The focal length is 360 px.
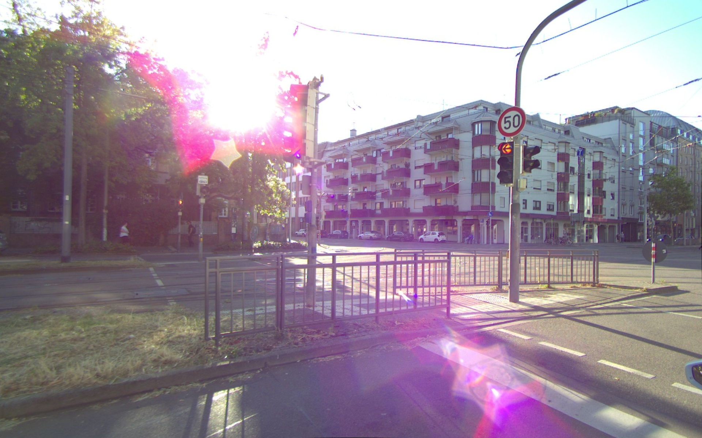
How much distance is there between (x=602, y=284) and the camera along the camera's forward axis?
29.6 feet

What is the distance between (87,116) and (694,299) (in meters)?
23.5

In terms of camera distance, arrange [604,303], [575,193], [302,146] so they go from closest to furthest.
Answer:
1. [302,146]
2. [604,303]
3. [575,193]

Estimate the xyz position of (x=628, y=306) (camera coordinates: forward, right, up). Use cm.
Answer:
(661, 504, -150)

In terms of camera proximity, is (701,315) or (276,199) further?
(276,199)

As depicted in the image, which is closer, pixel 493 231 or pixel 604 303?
pixel 604 303

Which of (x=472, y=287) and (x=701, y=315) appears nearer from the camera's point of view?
(x=701, y=315)

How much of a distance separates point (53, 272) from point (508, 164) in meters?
13.0

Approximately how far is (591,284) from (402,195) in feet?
149

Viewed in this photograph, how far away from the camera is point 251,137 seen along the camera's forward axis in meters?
23.0

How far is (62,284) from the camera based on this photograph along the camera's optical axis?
29.0 feet

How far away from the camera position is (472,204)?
4393 centimetres

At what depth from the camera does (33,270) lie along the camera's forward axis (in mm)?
11018

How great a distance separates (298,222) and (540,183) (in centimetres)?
4698

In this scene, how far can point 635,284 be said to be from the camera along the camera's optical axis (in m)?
8.61

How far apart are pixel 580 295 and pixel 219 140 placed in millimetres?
21678

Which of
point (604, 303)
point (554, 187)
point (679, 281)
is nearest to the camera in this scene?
point (604, 303)

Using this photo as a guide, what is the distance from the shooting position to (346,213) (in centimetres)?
6350

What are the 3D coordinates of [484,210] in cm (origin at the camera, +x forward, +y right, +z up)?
(4272, 1552, 129)

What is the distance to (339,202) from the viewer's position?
66.6 m

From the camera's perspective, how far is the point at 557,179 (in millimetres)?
54909

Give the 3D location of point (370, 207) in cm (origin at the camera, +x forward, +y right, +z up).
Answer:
(5782, 269, 211)

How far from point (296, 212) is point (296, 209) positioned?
2.35ft
